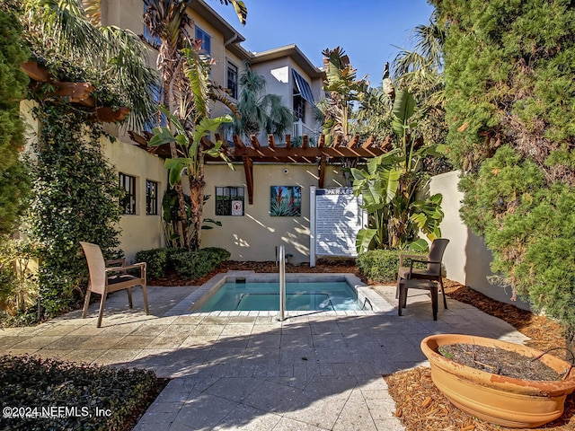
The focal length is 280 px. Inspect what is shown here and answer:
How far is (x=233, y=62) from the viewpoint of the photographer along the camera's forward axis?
47.8 ft

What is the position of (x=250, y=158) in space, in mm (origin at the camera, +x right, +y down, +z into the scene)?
(-1174, -1796, 8844)

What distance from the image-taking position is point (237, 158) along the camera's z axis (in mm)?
9445

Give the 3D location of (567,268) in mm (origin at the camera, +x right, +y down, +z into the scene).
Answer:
(2182, 410, 2189)

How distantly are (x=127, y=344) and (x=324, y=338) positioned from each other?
2438mm

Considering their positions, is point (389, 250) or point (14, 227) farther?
point (389, 250)

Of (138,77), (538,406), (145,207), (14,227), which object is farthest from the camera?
(145,207)

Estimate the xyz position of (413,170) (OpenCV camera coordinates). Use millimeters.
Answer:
(3197, -1149, 7113)

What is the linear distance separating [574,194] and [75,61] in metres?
6.68

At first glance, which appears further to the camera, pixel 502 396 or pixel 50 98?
pixel 50 98

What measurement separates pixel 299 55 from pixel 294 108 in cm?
289

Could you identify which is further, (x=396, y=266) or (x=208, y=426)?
(x=396, y=266)

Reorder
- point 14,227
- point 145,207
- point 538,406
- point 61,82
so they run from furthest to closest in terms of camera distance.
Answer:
point 145,207, point 61,82, point 14,227, point 538,406

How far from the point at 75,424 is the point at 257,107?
46.1ft

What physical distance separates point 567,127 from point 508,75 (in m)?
0.69

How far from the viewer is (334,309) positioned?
5.90 metres

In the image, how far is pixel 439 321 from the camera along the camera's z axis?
13.9ft

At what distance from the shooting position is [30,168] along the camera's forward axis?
4211mm

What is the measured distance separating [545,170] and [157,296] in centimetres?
606

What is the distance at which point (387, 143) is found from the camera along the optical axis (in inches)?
311

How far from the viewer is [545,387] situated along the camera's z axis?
1854 mm

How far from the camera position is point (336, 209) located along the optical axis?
8609 millimetres

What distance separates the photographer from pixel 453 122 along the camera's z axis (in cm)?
300
